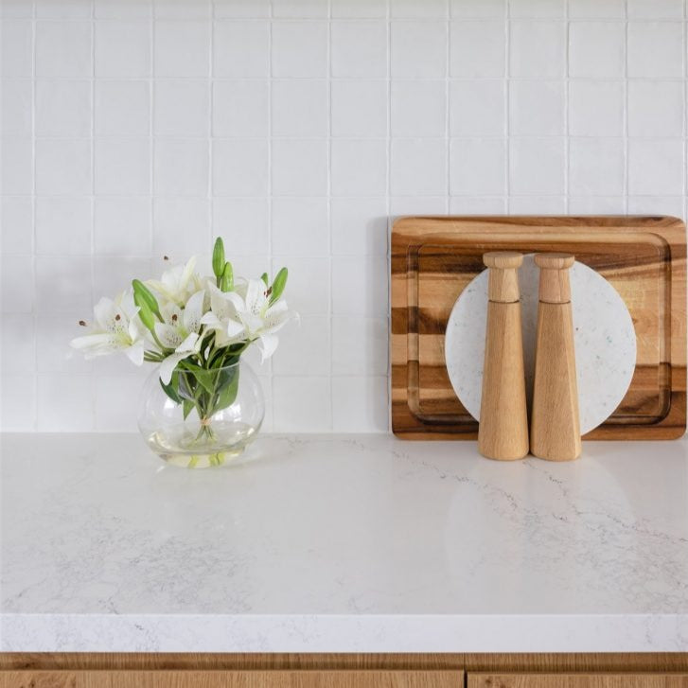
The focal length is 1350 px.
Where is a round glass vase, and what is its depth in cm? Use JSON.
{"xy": [202, 414], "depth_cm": 211.0}
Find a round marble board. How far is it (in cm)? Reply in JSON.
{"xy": [589, 341], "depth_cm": 223.2}
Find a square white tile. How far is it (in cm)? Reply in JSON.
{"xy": [360, 286], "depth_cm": 227.7}
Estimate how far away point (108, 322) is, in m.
2.10
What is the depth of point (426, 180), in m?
2.25
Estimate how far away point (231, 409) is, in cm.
211.8
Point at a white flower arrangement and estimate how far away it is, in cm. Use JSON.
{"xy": [192, 327], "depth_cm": 207.8}
